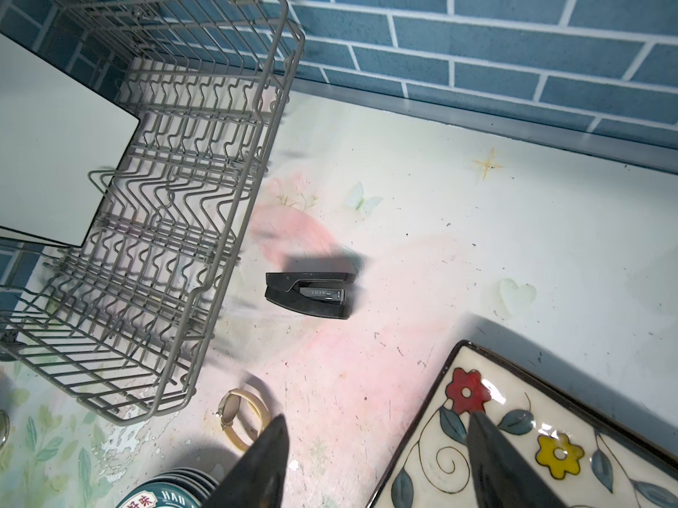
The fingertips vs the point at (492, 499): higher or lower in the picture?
Higher.

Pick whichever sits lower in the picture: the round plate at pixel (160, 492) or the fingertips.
The round plate at pixel (160, 492).

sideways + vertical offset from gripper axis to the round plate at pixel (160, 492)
Left by 22.6 centimetres / down by 25.1 centimetres.

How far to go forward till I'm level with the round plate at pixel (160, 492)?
About 10.5 centimetres.

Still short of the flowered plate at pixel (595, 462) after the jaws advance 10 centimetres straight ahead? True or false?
False.

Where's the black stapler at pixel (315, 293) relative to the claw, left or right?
Left.

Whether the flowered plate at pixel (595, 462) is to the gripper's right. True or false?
True.

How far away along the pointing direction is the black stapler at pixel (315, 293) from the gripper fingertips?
About 20.5 centimetres.

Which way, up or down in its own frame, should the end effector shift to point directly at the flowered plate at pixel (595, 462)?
Down.

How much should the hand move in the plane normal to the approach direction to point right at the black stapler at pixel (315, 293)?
Left by 6.4 centimetres / down by 8.1 centimetres.

